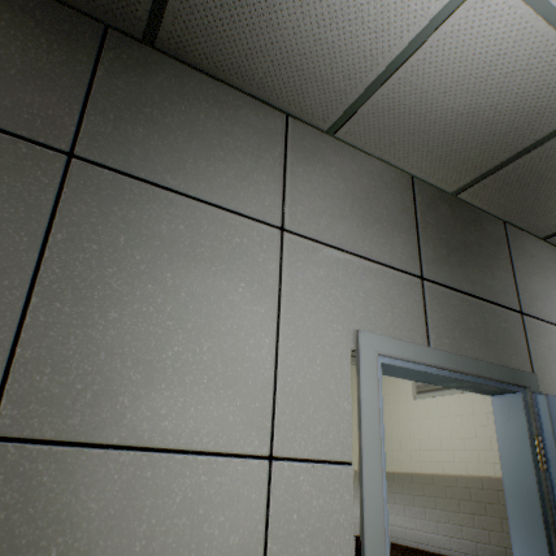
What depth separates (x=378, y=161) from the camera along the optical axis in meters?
2.53

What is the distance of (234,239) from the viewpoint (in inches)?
70.9

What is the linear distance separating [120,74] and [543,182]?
2469 mm

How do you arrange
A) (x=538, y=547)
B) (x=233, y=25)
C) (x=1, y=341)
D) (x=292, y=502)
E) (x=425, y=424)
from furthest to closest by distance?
(x=425, y=424)
(x=538, y=547)
(x=233, y=25)
(x=292, y=502)
(x=1, y=341)

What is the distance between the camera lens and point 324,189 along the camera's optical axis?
2204 mm

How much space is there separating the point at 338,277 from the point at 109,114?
122cm

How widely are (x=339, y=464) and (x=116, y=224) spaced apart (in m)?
1.30

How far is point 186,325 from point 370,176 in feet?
4.81

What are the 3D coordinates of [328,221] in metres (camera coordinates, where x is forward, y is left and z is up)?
(2.13, -0.25, 0.28)

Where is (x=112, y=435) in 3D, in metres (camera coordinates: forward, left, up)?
(1.29, 0.53, -0.51)

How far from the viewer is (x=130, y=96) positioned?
5.86 ft

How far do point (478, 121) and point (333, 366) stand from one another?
1.49m

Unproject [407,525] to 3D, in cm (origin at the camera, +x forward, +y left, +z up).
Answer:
(389, -123, -238)

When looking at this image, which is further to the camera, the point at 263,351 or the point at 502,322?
the point at 502,322

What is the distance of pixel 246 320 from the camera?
169 cm

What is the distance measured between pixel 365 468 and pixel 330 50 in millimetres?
1811

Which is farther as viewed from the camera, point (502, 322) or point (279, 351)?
point (502, 322)

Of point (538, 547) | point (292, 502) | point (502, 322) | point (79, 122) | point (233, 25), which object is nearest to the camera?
point (292, 502)

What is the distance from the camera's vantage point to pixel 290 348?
1.75m

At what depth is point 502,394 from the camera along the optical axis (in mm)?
2539

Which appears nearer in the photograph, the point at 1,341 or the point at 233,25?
the point at 1,341

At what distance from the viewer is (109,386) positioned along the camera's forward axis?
1342 mm

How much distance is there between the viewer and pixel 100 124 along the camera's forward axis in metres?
1.67
